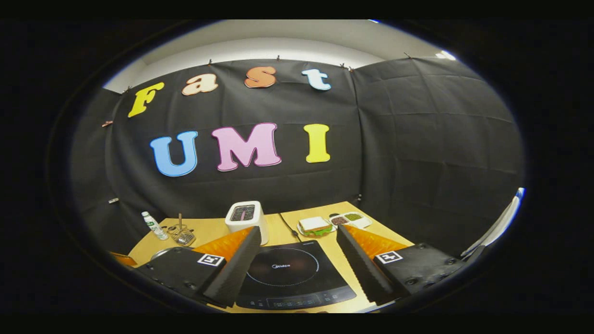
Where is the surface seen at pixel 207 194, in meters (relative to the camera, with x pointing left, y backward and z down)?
(0.499, -0.684, 0.161)

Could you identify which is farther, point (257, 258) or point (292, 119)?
point (292, 119)

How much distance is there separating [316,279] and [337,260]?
0.376 feet

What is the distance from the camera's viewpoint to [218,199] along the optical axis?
0.706 metres

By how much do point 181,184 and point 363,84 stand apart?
4.552 feet

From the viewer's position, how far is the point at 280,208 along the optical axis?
2.663 feet

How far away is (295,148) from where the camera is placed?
2.570 ft

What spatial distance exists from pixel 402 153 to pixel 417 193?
0.282 m

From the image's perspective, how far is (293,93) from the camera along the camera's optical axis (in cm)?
72.9

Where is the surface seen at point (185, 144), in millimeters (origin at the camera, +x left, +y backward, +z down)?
(617, -605, -161)

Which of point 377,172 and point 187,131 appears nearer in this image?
point 187,131

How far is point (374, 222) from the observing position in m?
0.504

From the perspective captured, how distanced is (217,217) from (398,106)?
4.316 ft

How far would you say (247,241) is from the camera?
0.331ft

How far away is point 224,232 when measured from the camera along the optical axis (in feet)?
1.805

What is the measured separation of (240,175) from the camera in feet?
2.379

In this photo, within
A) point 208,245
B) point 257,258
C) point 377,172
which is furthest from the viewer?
point 377,172

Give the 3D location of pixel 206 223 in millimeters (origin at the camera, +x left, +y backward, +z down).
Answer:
(517, -633, 348)

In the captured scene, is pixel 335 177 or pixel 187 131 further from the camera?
pixel 335 177

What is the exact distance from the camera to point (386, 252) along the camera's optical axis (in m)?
0.067

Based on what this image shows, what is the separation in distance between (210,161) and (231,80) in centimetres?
54.9

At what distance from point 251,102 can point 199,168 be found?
489mm

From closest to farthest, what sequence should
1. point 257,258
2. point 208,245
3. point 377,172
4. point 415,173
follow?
point 208,245, point 257,258, point 415,173, point 377,172
